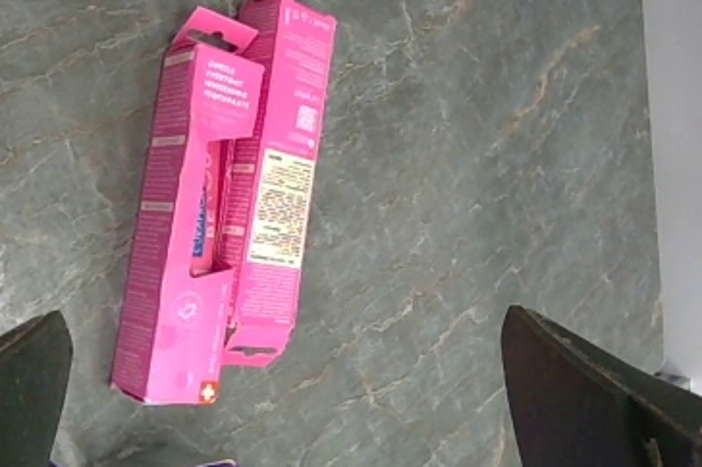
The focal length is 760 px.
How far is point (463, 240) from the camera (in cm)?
51.7
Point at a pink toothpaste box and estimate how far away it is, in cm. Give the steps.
Pixel: (267, 199)
Edges: (228, 177), (311, 184)
Apparent size = √((311 - 228)² + (184 - 177)²) = 83 px
Physical size ≈ 4.3 cm
Depth = focal length · physical size / apparent size = 760 · 4.3 / 83 = 39.4 cm
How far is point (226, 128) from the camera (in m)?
0.344
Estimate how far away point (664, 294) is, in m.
0.741
